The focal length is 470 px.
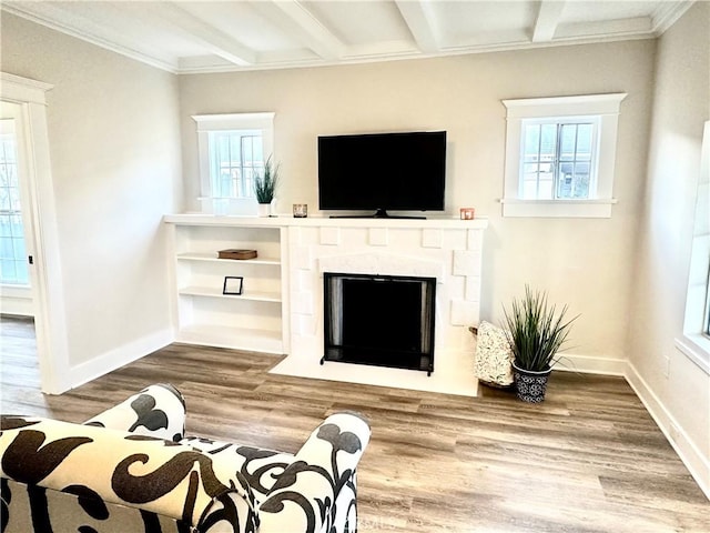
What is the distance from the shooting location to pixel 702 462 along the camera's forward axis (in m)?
2.37

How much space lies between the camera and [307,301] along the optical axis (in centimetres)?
417

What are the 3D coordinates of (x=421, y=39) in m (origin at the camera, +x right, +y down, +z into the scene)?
(0.49, -1.69, 3.49)

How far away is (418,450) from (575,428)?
1.06m

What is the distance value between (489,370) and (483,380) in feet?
0.37

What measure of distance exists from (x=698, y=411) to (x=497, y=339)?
1309 mm

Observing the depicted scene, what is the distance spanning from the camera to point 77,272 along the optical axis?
3.57 m

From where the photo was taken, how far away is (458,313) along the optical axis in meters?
3.84

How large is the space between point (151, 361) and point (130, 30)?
106 inches

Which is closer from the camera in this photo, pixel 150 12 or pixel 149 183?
pixel 150 12

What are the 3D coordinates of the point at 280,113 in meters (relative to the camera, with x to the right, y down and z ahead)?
(-0.69, -1.41, 4.34)

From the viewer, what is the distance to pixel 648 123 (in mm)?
3504

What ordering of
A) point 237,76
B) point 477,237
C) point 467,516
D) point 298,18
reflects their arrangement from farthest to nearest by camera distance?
point 237,76 → point 477,237 → point 298,18 → point 467,516

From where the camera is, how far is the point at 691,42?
9.16ft

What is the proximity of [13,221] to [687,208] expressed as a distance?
666cm

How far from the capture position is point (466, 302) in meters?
3.81

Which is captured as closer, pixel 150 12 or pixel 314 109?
pixel 150 12

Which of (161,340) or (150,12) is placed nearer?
(150,12)

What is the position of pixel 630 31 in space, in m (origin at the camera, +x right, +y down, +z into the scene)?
(2.01, -1.71, 3.42)

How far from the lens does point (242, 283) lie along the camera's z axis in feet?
15.1

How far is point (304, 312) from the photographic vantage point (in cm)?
419

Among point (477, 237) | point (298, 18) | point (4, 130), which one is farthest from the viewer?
point (4, 130)

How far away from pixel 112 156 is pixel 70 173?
1.45 feet
